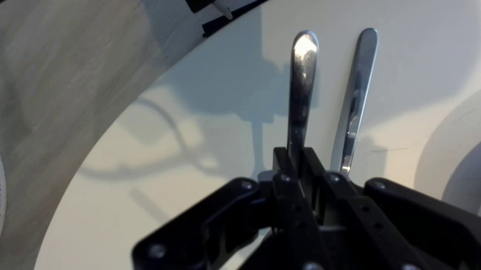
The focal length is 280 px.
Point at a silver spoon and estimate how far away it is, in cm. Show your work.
Pixel: (303, 75)
Opposite edges: (289, 98), (310, 101)
Size in the image = sqrt((310 - 289)^2 + (101 - 98)^2) = 21 px
Actual size ≈ 1.2 cm
Distance = focal length * actual size / size in the image = 280 * 1.2 / 21 = 16.0 cm
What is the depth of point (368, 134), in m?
0.222
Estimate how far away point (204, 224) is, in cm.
9.5
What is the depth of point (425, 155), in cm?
21.7
